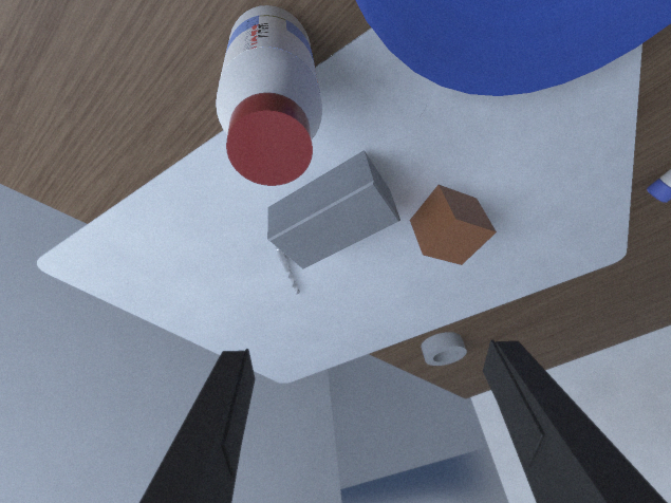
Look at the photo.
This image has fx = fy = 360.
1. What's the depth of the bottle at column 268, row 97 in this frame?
About 12.2cm.
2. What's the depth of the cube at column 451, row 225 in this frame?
About 24.7cm.
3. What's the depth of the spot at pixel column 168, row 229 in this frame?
About 27.0cm.
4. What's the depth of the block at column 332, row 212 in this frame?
About 22.9cm.
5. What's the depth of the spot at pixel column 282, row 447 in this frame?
About 67.9cm.
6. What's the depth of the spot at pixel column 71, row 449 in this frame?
About 43.7cm.
